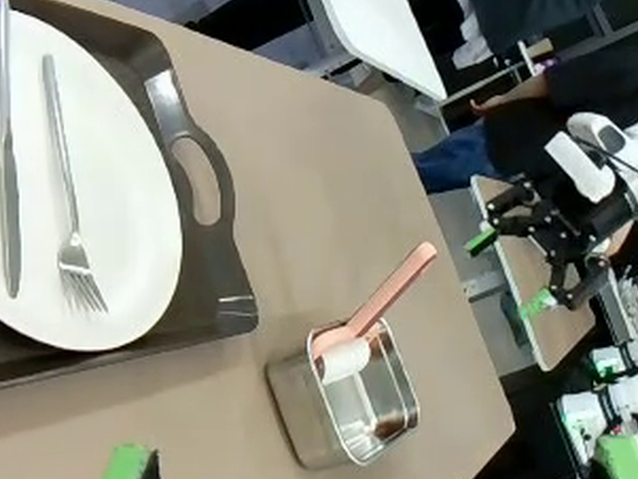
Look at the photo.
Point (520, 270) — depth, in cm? 217.0 centimetres.
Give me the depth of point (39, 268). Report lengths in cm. 46.9 centimetres.
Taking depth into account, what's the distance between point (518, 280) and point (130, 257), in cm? 171.3 centimetres.
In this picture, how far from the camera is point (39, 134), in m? 0.513 metres.
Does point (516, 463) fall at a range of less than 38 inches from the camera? No.
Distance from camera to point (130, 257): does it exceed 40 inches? No.
